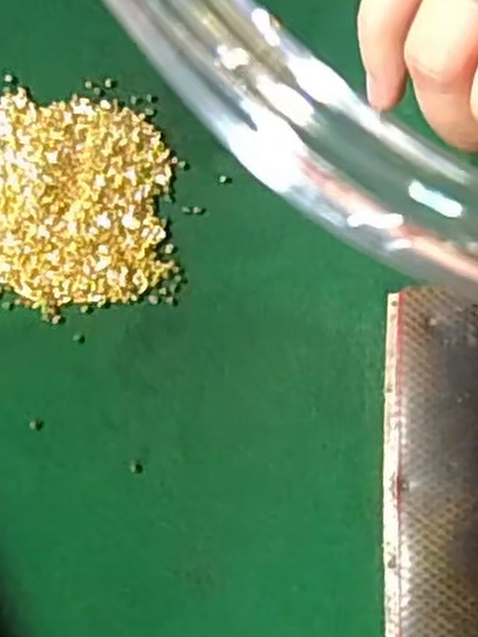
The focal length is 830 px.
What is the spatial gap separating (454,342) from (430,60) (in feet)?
0.38

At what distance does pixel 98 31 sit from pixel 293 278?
11.2 centimetres

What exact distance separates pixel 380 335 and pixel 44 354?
10.7 cm

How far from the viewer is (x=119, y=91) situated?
0.29 meters

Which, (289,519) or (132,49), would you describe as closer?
(289,519)

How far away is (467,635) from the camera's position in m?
0.23

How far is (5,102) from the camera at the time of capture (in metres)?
0.29

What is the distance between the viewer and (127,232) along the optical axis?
0.28 meters

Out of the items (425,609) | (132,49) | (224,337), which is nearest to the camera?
(425,609)

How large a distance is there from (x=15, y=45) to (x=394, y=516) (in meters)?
0.20

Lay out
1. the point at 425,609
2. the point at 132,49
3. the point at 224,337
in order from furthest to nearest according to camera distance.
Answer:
1. the point at 132,49
2. the point at 224,337
3. the point at 425,609

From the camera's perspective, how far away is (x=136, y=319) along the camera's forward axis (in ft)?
0.90

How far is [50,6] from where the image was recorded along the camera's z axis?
0.31 metres

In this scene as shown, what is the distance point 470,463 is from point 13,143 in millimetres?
179

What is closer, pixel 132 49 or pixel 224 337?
pixel 224 337

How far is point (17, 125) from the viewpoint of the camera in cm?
28.7

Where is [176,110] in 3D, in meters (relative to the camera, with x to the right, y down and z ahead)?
(-0.020, -0.070, 0.290)

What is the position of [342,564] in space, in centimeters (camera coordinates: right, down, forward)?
(3.1, 7.5, 24.8)

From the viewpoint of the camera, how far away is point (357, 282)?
0.27 metres

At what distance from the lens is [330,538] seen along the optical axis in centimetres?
24.9

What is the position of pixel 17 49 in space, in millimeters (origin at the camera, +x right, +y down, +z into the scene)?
(-75, -92, 302)
